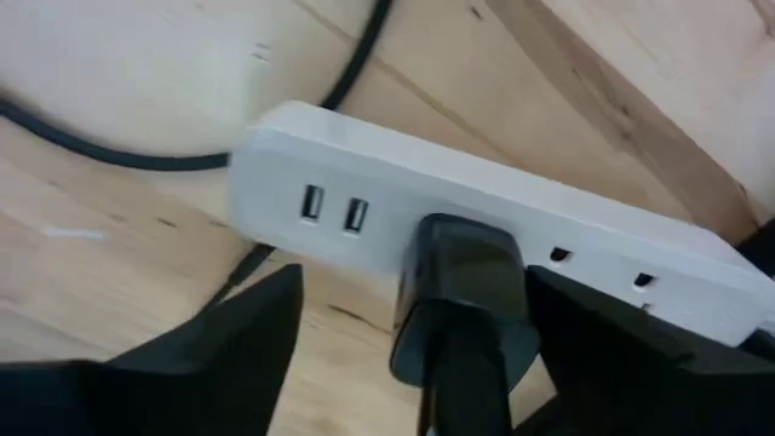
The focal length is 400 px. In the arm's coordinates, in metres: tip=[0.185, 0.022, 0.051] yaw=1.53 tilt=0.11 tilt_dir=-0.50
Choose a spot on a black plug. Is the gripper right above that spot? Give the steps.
Black plug: at (466, 291)
Where the gripper would land: (424, 281)
Offset right in the image ≈ 0.009 m
Offset up in the image ≈ 0.012 m (measured parallel to the ground, though from here the point appears below the landing spot)
Image right, in the arm's axes = (cos(yaw), sin(yaw)) = (cos(1.53), sin(1.53)) = (0.041, 0.999)
Image up, in the arm's axes = (-sin(yaw), cos(yaw)) = (-0.999, 0.041)
Move = offset right · image right + offset up · image up = 0.009 · (0.041, 0.999) + 0.012 · (-0.999, 0.041) = (-0.012, 0.009) m
Target = tip + move = (0.185, 0.022) + (-0.012, 0.009) = (0.173, 0.031) m
Distance to move = √((-0.012)² + 0.009²) = 0.015 m
Lined up (within 0.02 m)? 0.015 < 0.02, so yes
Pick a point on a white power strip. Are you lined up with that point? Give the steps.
White power strip: at (486, 207)
Where the gripper would land: (424, 281)
Offset right in the image ≈ 0.018 m
Offset up in the image ≈ 0.018 m
Image right, in the arm's axes = (cos(yaw), sin(yaw)) = (cos(1.53), sin(1.53)) = (0.041, 0.999)
Image up, in the arm's axes = (-sin(yaw), cos(yaw)) = (-0.999, 0.041)
Move = offset right · image right + offset up · image up = 0.018 · (0.041, 0.999) + 0.018 · (-0.999, 0.041) = (-0.017, 0.019) m
Target = tip + move = (0.185, 0.022) + (-0.017, 0.019) = (0.168, 0.041) m
Distance to move = √((-0.017)² + 0.019²) = 0.025 m
Lined up (within 0.02 m)? 0.025 ≥ 0.02, so no
